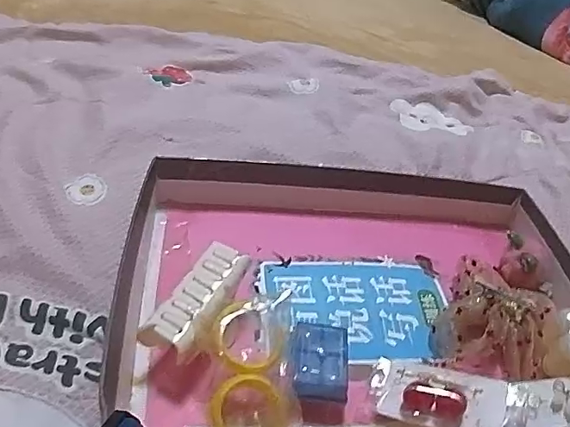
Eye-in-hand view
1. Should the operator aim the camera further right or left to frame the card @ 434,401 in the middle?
right
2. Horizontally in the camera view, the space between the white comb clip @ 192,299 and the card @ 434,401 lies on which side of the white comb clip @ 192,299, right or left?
right
